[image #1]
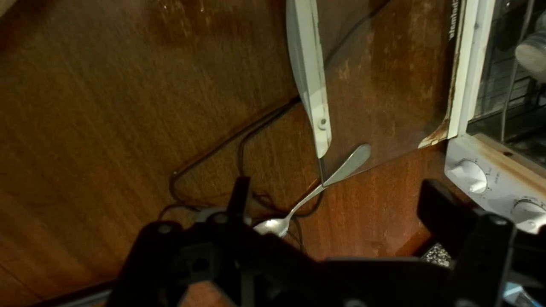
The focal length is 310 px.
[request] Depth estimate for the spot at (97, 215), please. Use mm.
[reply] roughly 322 millimetres
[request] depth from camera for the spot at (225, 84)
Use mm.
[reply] roughly 291 millimetres
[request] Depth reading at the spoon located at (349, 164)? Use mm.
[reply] roughly 390 millimetres
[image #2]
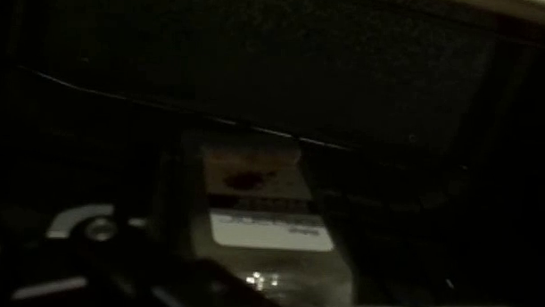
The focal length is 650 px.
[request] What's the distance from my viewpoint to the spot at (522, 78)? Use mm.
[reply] roughly 358 millimetres
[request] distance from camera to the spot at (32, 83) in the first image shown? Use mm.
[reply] roughly 244 millimetres
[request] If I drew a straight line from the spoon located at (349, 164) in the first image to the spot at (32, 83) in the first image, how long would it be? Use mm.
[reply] roughly 325 millimetres
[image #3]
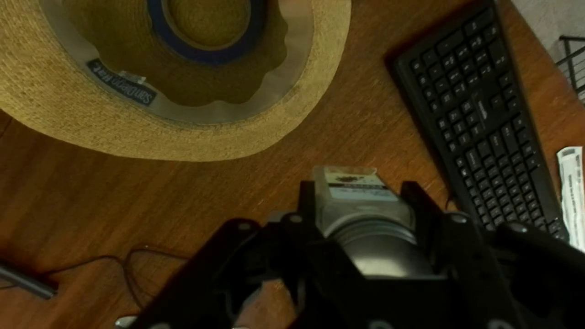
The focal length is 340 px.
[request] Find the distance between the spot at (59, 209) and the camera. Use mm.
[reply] roughly 406 millimetres
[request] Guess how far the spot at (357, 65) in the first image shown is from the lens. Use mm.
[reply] roughly 321 millimetres
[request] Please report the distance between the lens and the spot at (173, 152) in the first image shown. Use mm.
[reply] roughly 311 millimetres
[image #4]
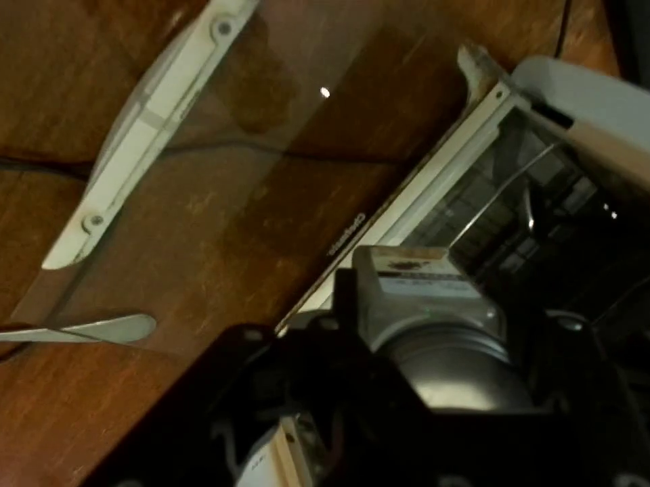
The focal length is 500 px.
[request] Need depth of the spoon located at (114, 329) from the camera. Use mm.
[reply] roughly 357 millimetres
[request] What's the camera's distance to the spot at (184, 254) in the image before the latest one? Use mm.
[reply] roughly 461 millimetres
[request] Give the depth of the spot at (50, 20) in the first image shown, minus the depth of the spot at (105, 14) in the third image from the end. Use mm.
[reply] -102 millimetres
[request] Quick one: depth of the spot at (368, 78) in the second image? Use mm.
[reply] roughly 364 millimetres
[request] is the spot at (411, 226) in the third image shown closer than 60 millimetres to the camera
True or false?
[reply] false
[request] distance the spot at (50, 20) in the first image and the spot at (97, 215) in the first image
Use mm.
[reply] roughly 187 millimetres
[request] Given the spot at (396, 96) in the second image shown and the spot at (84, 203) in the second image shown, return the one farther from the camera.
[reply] the spot at (396, 96) in the second image shown
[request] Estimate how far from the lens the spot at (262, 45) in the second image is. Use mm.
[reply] roughly 350 millimetres
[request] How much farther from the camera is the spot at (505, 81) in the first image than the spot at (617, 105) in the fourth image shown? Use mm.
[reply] 98 millimetres
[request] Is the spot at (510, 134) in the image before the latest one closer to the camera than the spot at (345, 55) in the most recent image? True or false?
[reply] false
